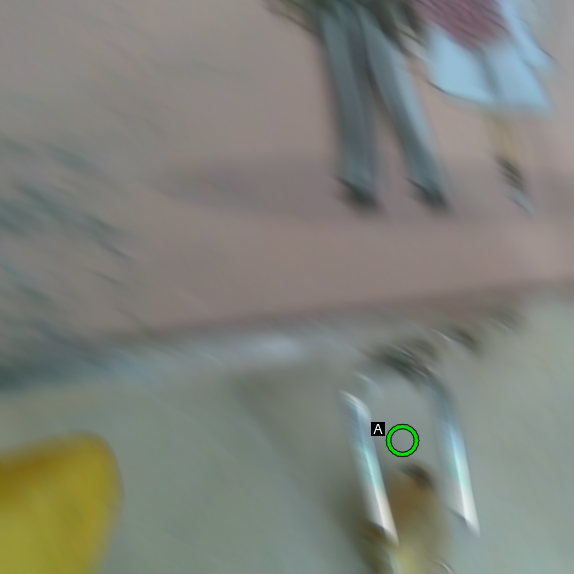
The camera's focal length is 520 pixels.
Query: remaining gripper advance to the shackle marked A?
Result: 6.1 centimetres from the fingertips.
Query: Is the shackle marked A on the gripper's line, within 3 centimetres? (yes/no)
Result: No.
